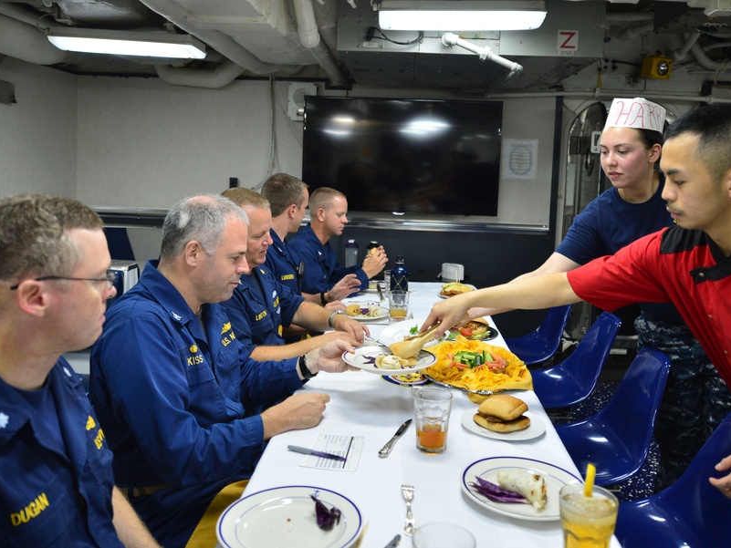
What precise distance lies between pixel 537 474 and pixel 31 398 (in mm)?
1133

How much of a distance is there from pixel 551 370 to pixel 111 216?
16.1 ft

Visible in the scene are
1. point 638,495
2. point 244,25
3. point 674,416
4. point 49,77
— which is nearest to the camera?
point 674,416

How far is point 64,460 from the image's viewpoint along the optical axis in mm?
1301

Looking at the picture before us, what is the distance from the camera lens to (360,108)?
6073 millimetres

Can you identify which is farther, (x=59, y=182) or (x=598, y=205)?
(x=59, y=182)

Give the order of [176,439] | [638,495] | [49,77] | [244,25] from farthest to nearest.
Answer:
1. [49,77]
2. [244,25]
3. [638,495]
4. [176,439]

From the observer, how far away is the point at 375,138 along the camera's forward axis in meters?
6.10

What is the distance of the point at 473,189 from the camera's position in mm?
6136

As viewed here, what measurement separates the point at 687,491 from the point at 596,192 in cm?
461

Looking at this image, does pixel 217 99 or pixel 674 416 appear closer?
pixel 674 416

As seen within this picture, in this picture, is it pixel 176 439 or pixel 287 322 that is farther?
pixel 287 322

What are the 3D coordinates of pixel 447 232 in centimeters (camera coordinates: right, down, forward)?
(83, -41, 631)

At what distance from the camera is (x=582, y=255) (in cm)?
313

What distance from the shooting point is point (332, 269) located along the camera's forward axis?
4.77 m

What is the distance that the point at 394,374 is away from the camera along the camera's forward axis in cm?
207

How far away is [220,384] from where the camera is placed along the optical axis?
211 centimetres

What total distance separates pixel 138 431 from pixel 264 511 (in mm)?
497

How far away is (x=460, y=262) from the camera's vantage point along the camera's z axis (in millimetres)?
6338

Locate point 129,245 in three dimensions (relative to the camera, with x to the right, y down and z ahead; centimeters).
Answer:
(-234, -28, 626)

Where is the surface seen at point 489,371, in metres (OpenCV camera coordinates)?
(0.46, 0.36, 2.29)

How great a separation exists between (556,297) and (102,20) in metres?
4.03

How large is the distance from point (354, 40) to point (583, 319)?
350cm
